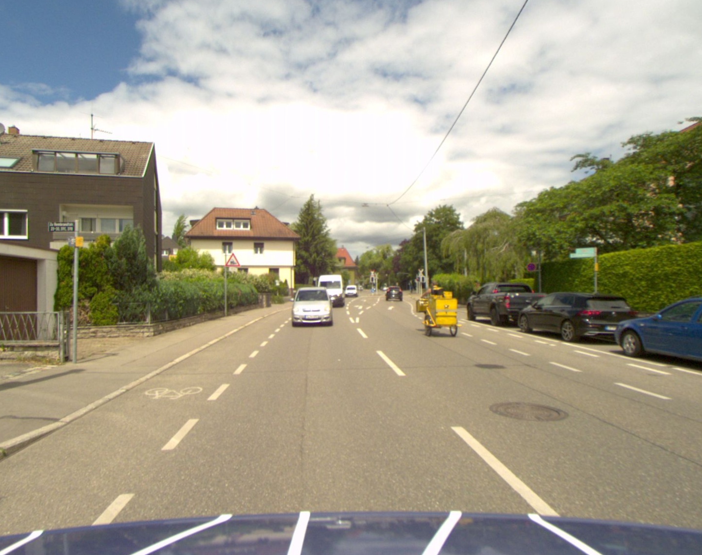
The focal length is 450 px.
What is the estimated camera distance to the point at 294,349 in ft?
39.9

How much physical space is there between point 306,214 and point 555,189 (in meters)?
53.7

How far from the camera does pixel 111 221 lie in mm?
21684

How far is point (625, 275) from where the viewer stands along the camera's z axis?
1727 centimetres

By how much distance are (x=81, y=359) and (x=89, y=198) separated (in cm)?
1320

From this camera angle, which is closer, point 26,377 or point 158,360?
point 26,377

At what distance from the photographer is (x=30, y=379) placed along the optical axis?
7.69m

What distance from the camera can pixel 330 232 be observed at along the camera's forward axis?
8012cm

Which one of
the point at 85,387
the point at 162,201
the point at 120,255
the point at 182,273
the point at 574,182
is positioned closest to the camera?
the point at 85,387

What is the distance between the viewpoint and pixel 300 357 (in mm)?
10761

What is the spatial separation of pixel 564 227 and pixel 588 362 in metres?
11.4

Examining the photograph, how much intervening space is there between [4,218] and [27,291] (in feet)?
36.3

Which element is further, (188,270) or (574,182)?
(188,270)

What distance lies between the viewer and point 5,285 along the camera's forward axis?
34.0 feet

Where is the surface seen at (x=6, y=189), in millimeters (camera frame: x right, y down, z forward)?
(-15915, -4067, 18999)

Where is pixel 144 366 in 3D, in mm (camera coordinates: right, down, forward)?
(-4594, 1955, 9330)

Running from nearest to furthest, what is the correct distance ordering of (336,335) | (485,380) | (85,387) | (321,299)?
(85,387) → (485,380) → (336,335) → (321,299)

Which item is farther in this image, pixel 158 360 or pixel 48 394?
pixel 158 360

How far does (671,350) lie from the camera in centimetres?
960

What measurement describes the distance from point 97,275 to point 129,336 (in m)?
2.06

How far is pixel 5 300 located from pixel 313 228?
65.6 m

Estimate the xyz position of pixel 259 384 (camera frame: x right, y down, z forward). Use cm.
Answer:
(-171, 192, 785)

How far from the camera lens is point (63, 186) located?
19736mm
